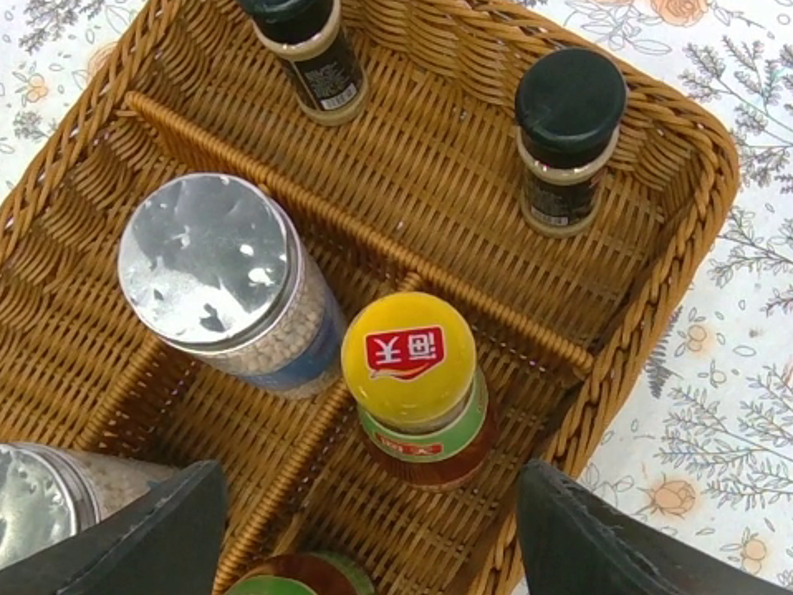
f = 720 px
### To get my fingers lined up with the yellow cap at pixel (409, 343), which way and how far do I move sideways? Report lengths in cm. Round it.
Best guess: 1 centimeter right.

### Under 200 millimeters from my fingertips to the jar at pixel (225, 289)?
Yes.

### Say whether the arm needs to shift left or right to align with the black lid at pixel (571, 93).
I'd say right.

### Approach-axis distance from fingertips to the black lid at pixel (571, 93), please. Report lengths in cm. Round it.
17 centimeters forward.

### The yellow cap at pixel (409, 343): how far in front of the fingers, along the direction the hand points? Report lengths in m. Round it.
About 0.04 meters, forward only.

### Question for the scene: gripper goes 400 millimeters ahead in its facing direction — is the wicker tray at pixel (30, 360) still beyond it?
No.

